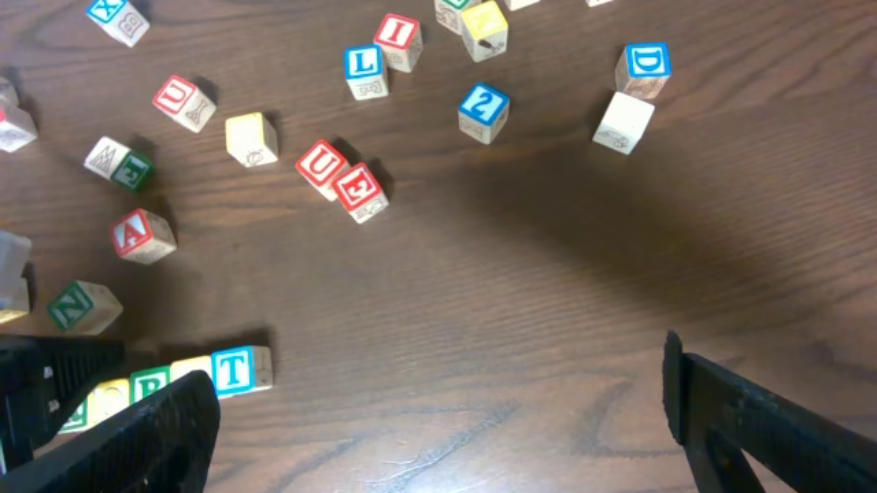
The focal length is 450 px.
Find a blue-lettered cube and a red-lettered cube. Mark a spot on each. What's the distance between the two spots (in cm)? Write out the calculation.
Blue-lettered cube: at (241, 363), depth ≈ 30.5 cm
Red-lettered cube: at (358, 189), depth ≈ 33.0 cm
Gap across the image ≈ 14.4 cm
Depth gap = 33.0 − 30.5 = 2.5 cm
Straight-line distance = √(gap across the image² + depth gap²) = √(14.4² + 2.5²) = 14.6 cm
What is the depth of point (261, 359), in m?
0.32
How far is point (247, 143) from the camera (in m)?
0.35
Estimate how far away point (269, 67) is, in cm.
40.3
